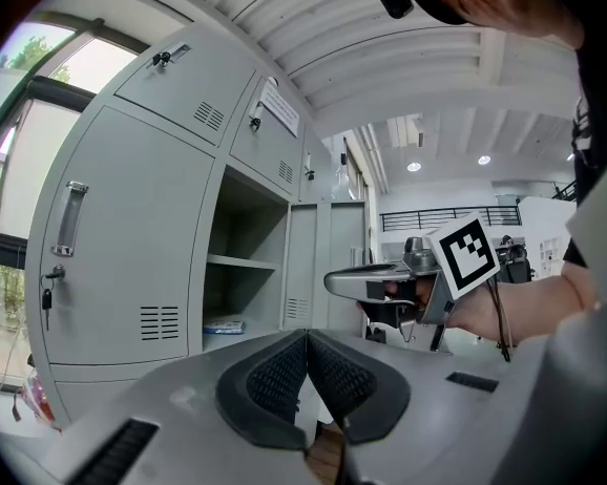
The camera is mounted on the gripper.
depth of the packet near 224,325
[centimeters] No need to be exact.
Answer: 38 centimeters
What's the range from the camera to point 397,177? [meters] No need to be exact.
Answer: 6.23 meters
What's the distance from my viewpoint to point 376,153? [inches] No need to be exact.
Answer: 192 inches
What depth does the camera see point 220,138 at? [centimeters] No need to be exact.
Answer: 32 centimeters
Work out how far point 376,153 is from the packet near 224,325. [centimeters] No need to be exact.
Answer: 623 centimeters
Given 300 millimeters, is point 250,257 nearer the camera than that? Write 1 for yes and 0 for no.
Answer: 0
